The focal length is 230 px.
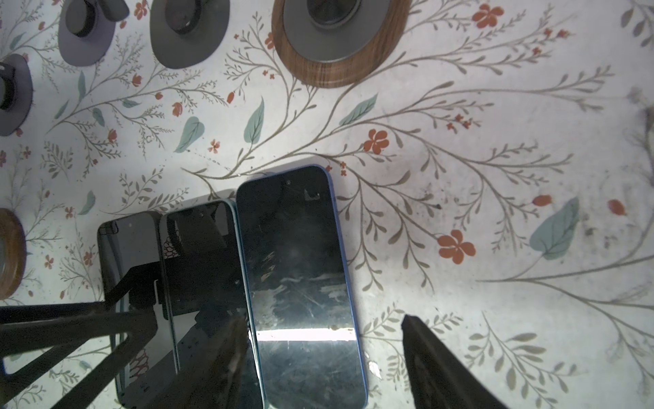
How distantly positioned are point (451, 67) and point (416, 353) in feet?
0.48

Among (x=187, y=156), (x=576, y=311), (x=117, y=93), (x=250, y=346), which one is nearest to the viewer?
(x=576, y=311)

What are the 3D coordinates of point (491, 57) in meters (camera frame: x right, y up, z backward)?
(0.097, 0.078, -0.133)

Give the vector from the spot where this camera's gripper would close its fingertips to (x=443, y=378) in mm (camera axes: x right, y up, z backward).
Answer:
(36, 0, 26)

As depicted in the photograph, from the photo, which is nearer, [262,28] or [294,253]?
[294,253]

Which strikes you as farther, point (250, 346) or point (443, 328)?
point (250, 346)

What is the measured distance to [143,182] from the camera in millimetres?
202

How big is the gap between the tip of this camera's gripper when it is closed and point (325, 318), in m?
0.06

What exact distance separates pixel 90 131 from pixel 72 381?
0.23 metres

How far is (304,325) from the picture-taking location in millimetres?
151

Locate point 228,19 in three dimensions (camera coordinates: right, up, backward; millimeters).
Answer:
(-76, 134, -182)

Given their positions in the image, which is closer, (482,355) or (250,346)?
(482,355)

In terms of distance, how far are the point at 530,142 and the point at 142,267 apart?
0.28 meters

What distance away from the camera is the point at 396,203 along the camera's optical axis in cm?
14.5

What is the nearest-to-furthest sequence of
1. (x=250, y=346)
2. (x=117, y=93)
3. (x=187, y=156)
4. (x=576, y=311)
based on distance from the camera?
1. (x=576, y=311)
2. (x=250, y=346)
3. (x=187, y=156)
4. (x=117, y=93)

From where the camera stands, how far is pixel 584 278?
11.9 cm

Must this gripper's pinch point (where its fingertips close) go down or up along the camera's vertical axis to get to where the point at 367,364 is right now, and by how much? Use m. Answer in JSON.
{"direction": "down", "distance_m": 0.048}

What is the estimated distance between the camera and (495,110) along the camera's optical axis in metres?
0.13

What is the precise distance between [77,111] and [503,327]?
1.283 feet

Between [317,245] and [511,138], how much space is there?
12.7 cm

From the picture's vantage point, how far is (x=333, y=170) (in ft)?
0.51

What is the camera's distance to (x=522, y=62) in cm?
12.9

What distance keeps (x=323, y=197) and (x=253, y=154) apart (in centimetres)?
6.6

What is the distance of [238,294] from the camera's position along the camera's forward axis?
6.46 inches

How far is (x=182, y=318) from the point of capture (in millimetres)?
177

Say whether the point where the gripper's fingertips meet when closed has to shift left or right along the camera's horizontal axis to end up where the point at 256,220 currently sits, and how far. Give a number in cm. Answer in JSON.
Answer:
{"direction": "left", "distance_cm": 4.8}

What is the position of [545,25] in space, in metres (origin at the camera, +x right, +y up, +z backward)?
(0.123, 0.090, -0.126)
